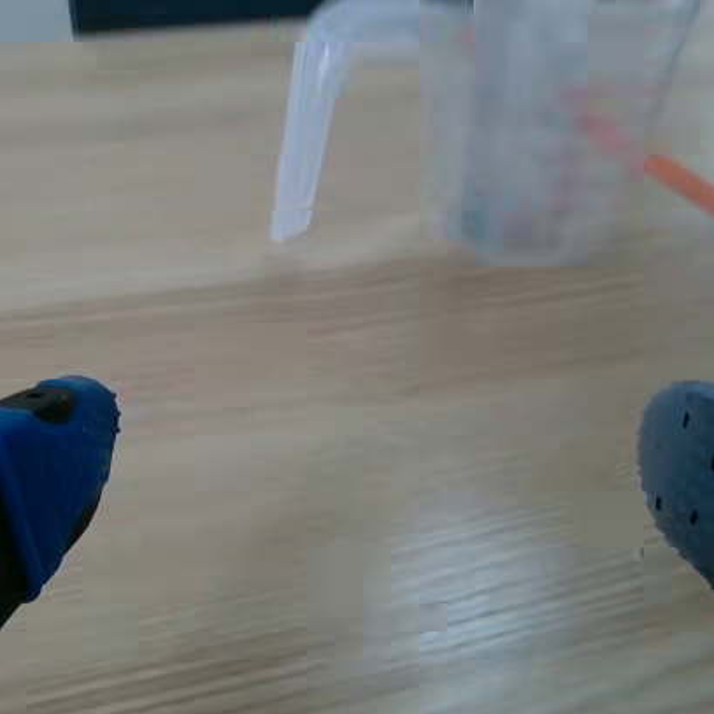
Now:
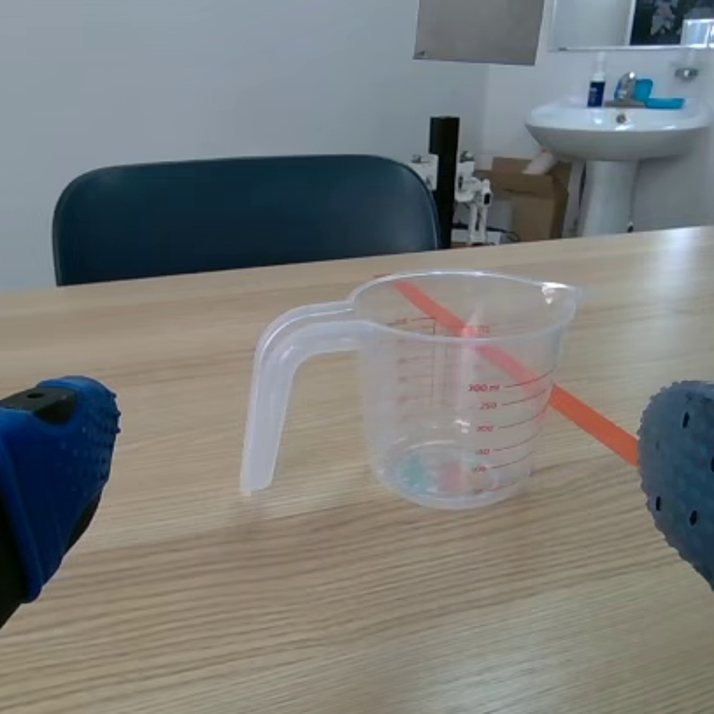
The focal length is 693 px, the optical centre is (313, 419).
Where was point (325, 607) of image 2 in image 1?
[366, 362]
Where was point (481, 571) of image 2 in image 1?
[547, 334]
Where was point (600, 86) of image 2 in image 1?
out of view
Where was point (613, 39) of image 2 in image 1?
out of view
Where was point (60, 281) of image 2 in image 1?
[82, 38]
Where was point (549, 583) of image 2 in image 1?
[627, 350]
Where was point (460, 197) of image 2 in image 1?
out of view
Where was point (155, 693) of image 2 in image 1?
[172, 438]
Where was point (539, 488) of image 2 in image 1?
[621, 254]
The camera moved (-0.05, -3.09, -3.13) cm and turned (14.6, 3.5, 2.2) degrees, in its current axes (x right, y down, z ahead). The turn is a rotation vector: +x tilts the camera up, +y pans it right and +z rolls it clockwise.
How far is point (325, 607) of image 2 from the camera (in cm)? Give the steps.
Same point in image 1: (366, 362)
Lens distortion: small
Without the rotation = (366, 362) rotated by (-14.6, -3.5, -2.2) degrees = (325, 539)
Disparity in y = 539 - 607 = -68 px
Pixels from centre = 539 - 419 = 120 px
Depth = (focal length × move down - pixels from centre × move ahead) / disparity = (693 × (-3.09) - 120 × (-3.13)) / (-68) = (-2141.37 - (-375.6)) / (-68) = -1765.77 / (-68) = 26.0 cm
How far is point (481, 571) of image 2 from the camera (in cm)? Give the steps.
Same point in image 1: (547, 334)
Lens distortion: small
Without the rotation = (547, 334) rotated by (-14.6, -3.5, -2.2) degrees = (501, 504)
Disparity in y = 504 - 571 = -67 px
Pixels from centre = 504 - 419 = 85 px
Depth = (focal length × move down - pixels from centre × move ahead) / disparity = (693 × (-3.09) - 85 × (-3.13)) / (-67) = (-2141.37 - (-266.05)) / (-67) = -1875.32 / (-67) = 28.0 cm
